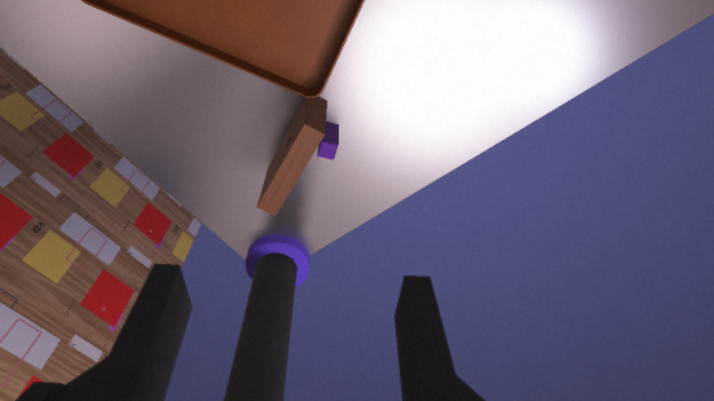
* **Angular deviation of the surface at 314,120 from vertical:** 1 deg
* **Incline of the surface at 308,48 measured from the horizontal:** 0 deg
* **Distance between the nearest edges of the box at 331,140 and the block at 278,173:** 7 mm
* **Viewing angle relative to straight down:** 34 deg
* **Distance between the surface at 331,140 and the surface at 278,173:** 70 mm
